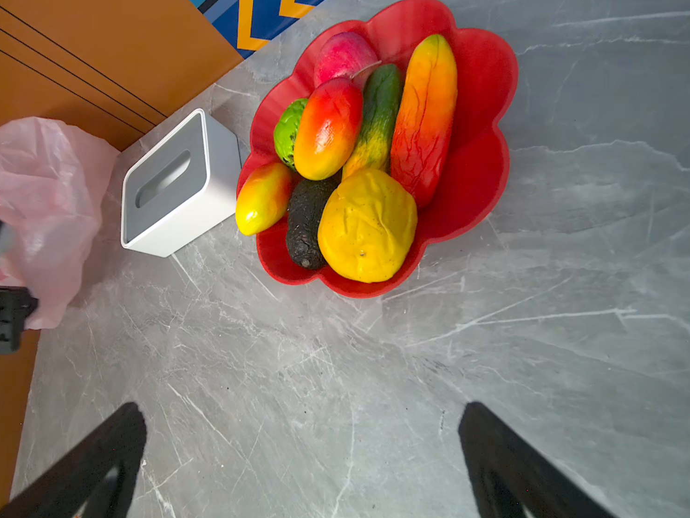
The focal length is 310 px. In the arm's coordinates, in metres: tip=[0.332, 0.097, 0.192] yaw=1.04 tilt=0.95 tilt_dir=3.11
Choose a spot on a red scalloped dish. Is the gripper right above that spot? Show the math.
Red scalloped dish: pixel (484, 91)
Where the gripper would land: (434, 378)
Offset right in the picture ≈ 0.068 m
Offset up in the picture ≈ 0.190 m
Picture right, in the arm's axes = (cos(yaw), sin(yaw)) = (cos(1.04), sin(1.04)) = (0.506, 0.862)
Picture up, in the arm's axes = (-sin(yaw), cos(yaw)) = (-0.862, 0.506)
Move = offset right * picture right + offset up * picture up = 0.068 * (0.506, 0.862) + 0.190 * (-0.862, 0.506) = (-0.129, 0.155) m
Target = tip + move = (0.332, 0.097) + (-0.129, 0.155) = (0.203, 0.252) m
Distance to move = sqrt((-0.129)^2 + 0.155^2) = 0.202 m
Lined up (within 0.02 m)? 0.202 >= 0.02, so no
